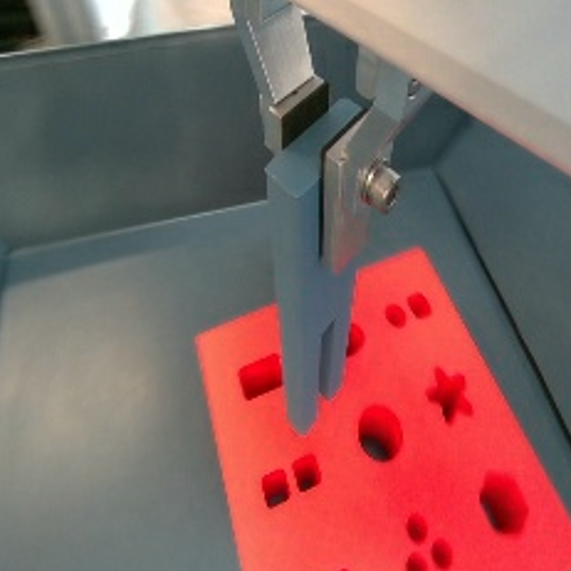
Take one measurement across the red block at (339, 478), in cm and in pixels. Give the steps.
Actual size ≈ 22.8 cm
Opposite edges: (233, 521), (511, 411)
Apparent size = sqrt((511 - 233)^2 + (521 - 411)^2) = 299 px
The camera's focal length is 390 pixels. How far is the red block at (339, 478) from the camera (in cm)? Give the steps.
Depth = focal length * actual size / apparent size = 390 * 22.8 / 299 = 29.7 cm
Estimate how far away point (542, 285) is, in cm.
38.6
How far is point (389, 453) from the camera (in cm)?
33.3
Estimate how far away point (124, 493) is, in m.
0.326
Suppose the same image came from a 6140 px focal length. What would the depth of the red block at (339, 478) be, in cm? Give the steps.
Depth = focal length * actual size / apparent size = 6140 * 22.8 / 299 = 468.2 cm
